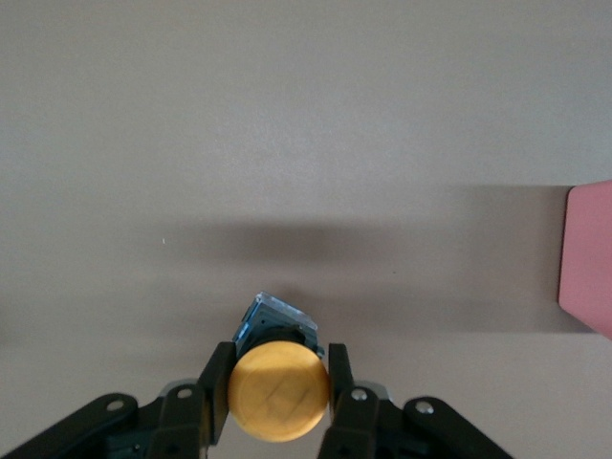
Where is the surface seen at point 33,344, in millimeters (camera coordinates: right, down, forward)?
(-207, 86, 276)

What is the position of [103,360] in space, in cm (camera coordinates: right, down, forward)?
(-15.5, 9.8, 27.8)

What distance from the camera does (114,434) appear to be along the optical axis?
101 millimetres

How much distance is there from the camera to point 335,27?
26.0 cm

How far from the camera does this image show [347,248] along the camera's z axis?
0.273 m

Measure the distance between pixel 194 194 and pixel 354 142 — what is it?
122 mm

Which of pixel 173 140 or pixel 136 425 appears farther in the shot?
pixel 173 140

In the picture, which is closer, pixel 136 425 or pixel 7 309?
pixel 136 425

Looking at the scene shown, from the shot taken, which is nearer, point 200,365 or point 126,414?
point 126,414

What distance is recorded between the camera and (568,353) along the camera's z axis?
0.283 m

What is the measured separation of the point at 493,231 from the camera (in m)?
0.274

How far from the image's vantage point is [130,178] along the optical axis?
0.267 meters

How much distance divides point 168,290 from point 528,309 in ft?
0.892

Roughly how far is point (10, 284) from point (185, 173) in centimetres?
15.5

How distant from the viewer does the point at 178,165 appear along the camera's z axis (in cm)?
26.6

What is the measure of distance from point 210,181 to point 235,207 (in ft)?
0.086

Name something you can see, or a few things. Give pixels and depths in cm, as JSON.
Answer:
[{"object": "yellow button", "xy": [278, 392], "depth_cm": 13.5}]

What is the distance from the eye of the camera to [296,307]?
0.277 meters
